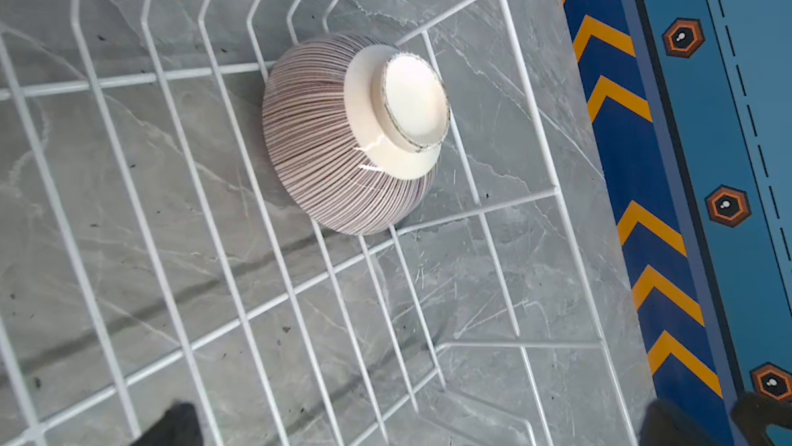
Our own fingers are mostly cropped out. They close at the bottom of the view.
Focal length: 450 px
Determine whether the white ribbed-line bowl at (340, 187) is positioned to the right of the gripper in the frame.
a: Yes b: No
Answer: b
What is the depth gap between the gripper fingertips and the white ribbed-line bowl, along the approach direction only?
a: 0.013 m b: 0.029 m c: 0.063 m d: 0.136 m
Answer: d
